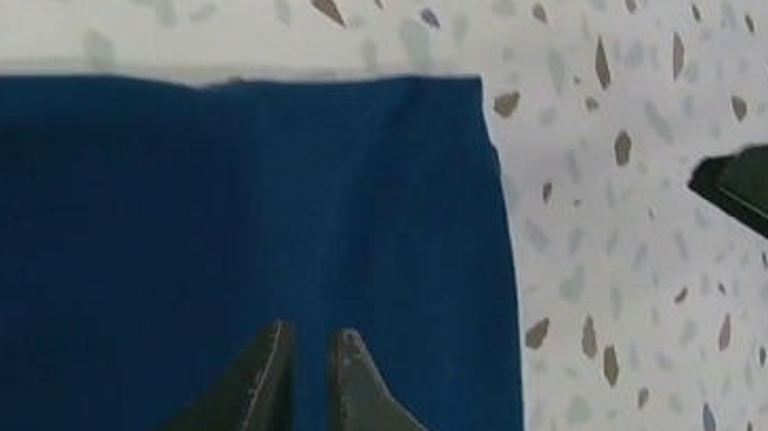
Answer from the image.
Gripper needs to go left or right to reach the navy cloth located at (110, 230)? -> The answer is left.
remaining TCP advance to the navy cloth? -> Roughly 8.2 cm ahead of the tips.
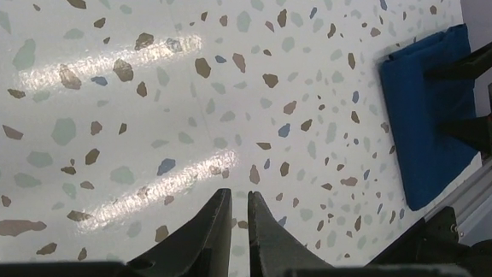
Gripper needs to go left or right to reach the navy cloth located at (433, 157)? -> The answer is right.
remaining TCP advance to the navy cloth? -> Roughly 21.9 cm ahead of the tips.
